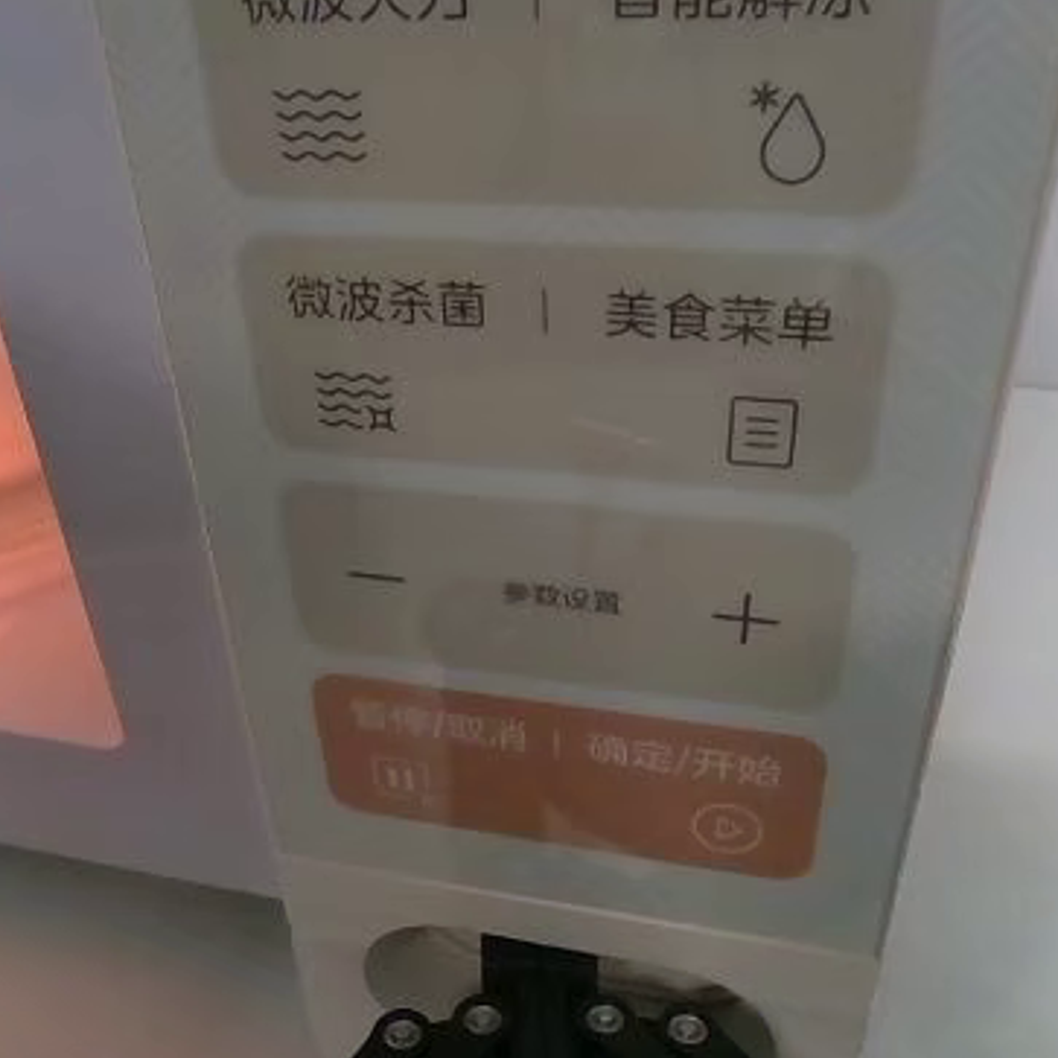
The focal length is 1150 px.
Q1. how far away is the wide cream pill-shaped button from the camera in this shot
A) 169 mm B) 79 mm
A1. A)

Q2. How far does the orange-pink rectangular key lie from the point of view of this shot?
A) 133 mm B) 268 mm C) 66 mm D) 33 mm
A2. A)

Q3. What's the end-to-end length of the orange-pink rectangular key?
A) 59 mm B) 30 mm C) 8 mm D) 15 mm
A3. A)

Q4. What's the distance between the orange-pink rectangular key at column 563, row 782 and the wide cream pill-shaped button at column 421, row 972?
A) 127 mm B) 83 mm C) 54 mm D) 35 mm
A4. C)

